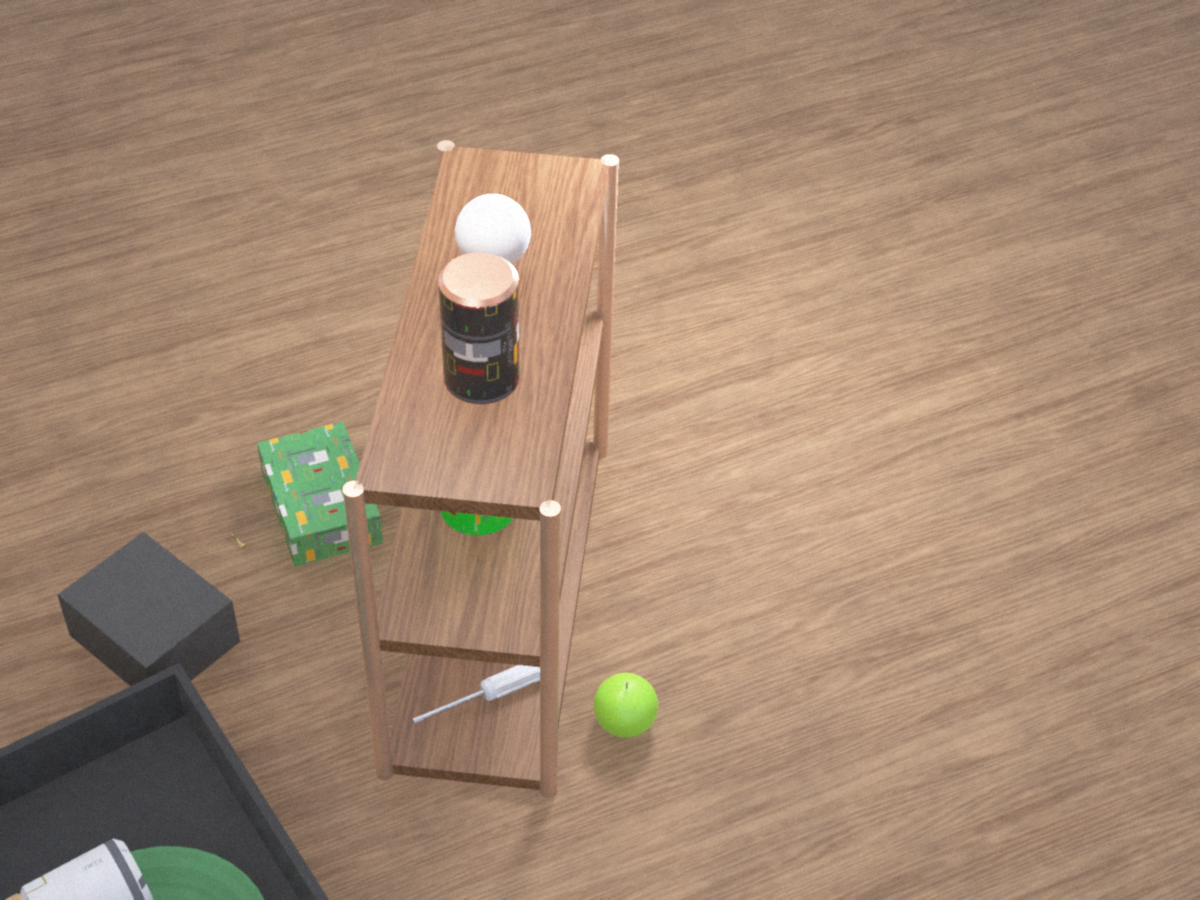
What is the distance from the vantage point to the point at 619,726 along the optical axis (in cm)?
184.6

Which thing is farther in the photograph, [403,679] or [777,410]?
[777,410]

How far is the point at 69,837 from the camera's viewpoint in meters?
1.79

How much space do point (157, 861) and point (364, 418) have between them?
2.022ft

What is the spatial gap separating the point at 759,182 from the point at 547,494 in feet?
3.48

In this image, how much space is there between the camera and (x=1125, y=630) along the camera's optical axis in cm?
198.8

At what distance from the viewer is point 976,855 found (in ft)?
5.90

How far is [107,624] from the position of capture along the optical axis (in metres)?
1.88

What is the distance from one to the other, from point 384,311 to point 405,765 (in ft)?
2.21

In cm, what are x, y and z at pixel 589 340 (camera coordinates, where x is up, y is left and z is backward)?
(11.5, 1.1, -195.4)

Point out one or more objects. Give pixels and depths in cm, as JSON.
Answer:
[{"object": "ball", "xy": [493, 228], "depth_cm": 166.9}, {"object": "screwdriver", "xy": [494, 687], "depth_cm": 187.4}]

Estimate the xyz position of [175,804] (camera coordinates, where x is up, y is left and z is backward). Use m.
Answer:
(-0.345, 0.413, -1.813)

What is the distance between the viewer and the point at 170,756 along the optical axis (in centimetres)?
185.0

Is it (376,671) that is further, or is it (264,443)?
(264,443)

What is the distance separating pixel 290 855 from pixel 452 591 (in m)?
0.28

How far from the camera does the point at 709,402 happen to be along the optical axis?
2205 millimetres

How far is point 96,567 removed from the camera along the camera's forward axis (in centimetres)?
192.4

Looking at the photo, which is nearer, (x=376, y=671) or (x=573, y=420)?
(x=376, y=671)
